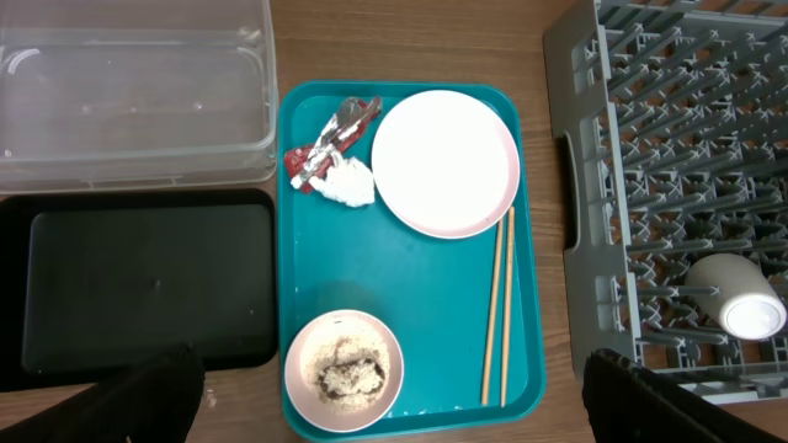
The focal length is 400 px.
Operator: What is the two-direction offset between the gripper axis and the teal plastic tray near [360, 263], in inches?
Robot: You'd move 1.6 inches left and 7.0 inches down.
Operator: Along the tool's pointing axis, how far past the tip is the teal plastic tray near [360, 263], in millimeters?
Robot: 331 millimeters forward.
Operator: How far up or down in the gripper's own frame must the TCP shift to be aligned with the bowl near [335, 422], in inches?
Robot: The gripper's vertical error to the bowl near [335, 422], expressed in its own frame, is 11.3 inches down.
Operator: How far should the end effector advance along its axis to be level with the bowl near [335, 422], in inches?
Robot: 8.0 inches or so.
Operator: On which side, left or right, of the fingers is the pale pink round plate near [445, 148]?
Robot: Right for the pale pink round plate near [445, 148].
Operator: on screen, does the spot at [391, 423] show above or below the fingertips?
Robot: In the camera image, the spot at [391, 423] is below the fingertips.
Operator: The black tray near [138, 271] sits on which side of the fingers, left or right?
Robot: Easy: left.
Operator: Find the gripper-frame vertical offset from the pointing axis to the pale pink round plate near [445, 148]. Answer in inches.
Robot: You'd move 2.6 inches down.
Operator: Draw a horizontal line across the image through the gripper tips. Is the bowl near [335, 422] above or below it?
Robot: In the image, the bowl near [335, 422] is below the gripper tips.
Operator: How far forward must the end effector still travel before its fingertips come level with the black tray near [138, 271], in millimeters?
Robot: That'd be 292 millimeters.
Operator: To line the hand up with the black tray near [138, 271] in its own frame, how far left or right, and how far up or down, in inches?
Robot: Move the gripper 11.0 inches left and 6.5 inches down.
